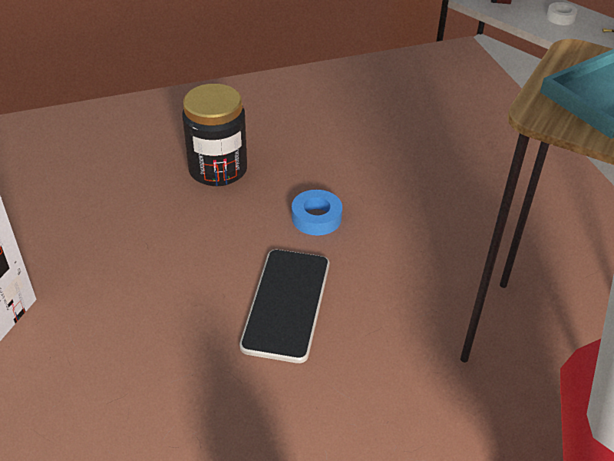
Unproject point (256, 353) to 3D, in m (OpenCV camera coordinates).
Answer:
(-0.051, 0.123, 0.767)

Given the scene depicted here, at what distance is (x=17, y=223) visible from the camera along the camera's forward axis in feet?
2.97

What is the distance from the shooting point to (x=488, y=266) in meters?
0.67

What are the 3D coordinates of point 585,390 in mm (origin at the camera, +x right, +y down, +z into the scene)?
(184, 106, 505)

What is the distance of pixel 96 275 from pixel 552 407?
1.636 feet

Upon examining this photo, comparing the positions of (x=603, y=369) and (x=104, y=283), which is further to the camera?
(x=104, y=283)

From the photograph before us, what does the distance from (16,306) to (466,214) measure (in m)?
0.52

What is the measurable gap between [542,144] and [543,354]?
0.22 m

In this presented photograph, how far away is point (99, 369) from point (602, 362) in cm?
49.5

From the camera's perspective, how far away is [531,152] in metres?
1.02

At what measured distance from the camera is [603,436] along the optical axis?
463mm

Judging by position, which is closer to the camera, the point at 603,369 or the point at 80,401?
the point at 603,369

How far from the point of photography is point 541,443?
70.8 centimetres

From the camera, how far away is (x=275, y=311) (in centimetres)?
80.4

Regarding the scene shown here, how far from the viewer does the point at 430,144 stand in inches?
40.52

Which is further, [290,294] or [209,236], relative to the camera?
[209,236]

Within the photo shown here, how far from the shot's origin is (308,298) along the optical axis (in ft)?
2.69
